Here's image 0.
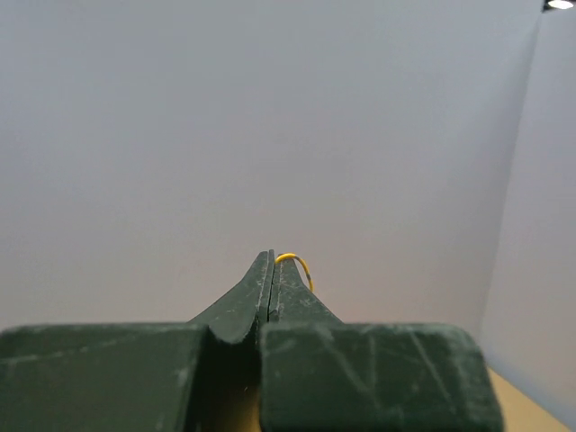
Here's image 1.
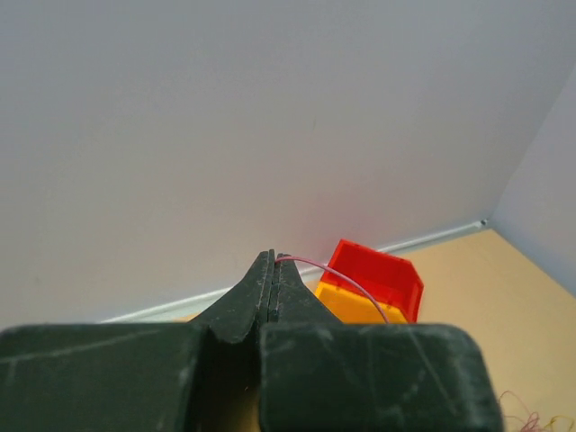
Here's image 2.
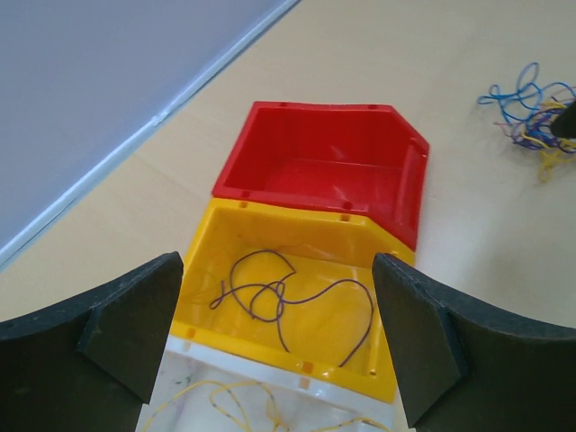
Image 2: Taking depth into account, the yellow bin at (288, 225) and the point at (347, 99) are 230 mm apart.
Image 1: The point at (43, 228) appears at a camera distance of 475 mm.
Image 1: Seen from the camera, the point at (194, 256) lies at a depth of 609 mm.
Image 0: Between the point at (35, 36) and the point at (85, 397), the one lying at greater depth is the point at (35, 36).
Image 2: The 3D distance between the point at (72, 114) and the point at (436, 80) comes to 457 mm.
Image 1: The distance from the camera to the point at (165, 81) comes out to 416 mm.
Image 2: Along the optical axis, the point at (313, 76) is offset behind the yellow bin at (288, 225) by 186 mm.
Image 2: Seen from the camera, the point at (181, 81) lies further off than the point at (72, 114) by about 94 mm.
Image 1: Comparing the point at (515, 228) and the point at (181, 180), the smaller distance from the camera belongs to the point at (181, 180).
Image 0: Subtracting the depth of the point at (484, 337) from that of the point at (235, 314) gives -959 mm.
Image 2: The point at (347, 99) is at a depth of 449 mm.
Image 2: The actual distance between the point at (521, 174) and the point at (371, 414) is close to 271 mm.
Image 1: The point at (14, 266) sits 494 mm from the camera.
